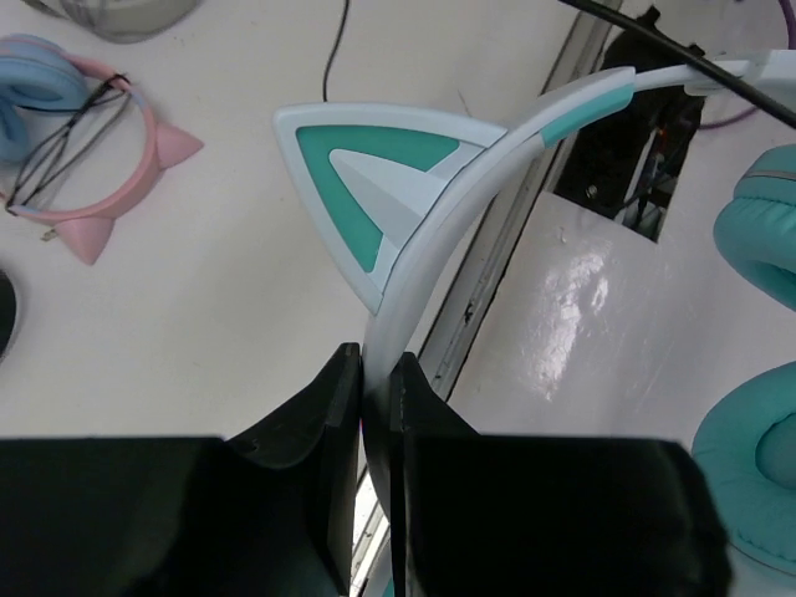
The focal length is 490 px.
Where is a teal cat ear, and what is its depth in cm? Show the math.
Pixel: (371, 167)
Edges: (283, 109), (427, 212)
Span in the image = sqrt((427 - 283)^2 + (212 - 109)^2) = 177 px
Actual span: about 4.6 cm
Depth = focal length * actual span / span in the image = 490 * 4.6 / 177 = 12.7 cm
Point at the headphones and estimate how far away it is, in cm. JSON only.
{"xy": [42, 77], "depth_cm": 46.7}
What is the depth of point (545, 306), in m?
0.48
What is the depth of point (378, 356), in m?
0.13
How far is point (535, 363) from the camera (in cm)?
46.3
